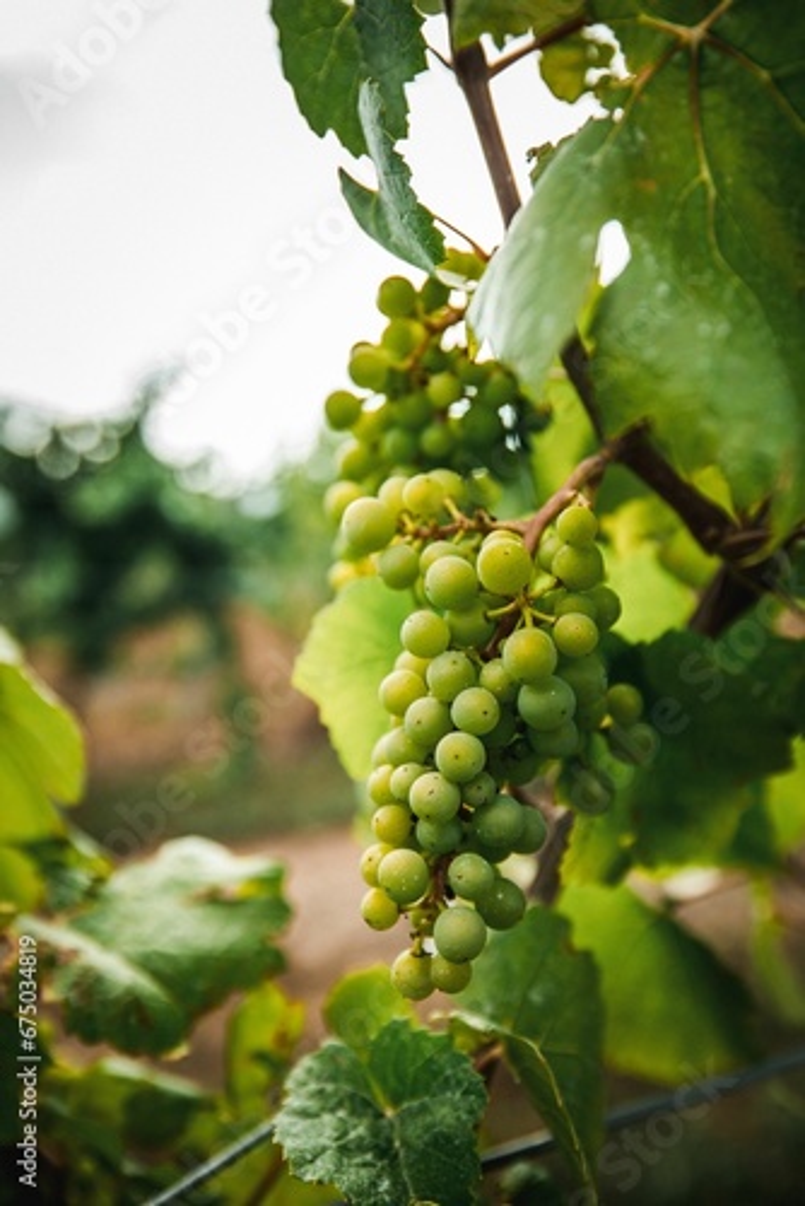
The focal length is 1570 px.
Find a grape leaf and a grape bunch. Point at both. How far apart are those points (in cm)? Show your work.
Grape leaf: pixel (545, 1026), depth ≈ 41.1 cm
Grape bunch: pixel (471, 640), depth ≈ 35.8 cm
Difference across the image ≈ 10.5 cm
Depth difference = 41.1 - 35.8 = 5.3 cm
Total distance = sqrt(difference across the image^2 + depth difference^2) = sqrt(10.5^2 + 5.3^2) = 11.8 cm
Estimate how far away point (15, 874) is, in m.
0.509
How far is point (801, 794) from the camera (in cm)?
53.7
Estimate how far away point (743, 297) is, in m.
0.326
